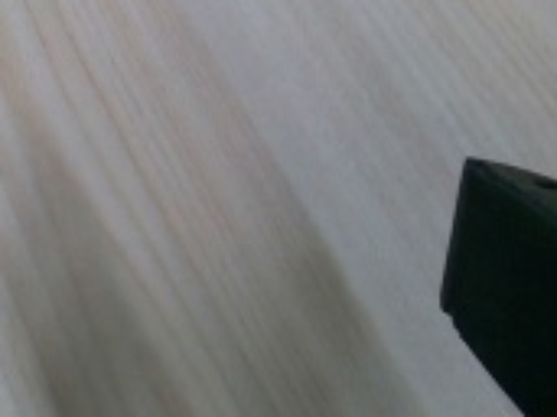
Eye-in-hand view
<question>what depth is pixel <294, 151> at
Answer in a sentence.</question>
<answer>The depth is 138 mm.</answer>
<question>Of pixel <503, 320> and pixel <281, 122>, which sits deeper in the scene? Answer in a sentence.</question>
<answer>Pixel <281, 122> is farther.</answer>
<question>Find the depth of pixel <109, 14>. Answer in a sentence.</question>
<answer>I'd say 136 mm.</answer>
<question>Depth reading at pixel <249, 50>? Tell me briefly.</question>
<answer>139 mm, roughly.</answer>
